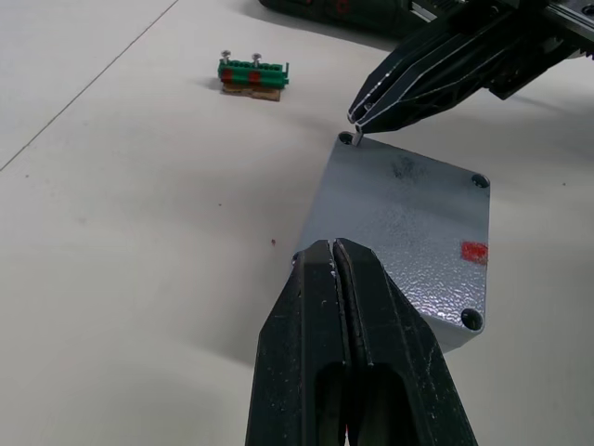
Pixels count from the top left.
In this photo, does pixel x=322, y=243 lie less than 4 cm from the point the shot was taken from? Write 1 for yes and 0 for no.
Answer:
0
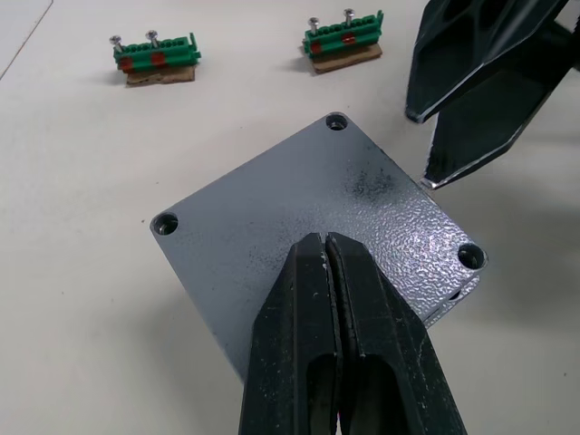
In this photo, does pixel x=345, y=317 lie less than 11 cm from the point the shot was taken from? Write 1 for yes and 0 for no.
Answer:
1
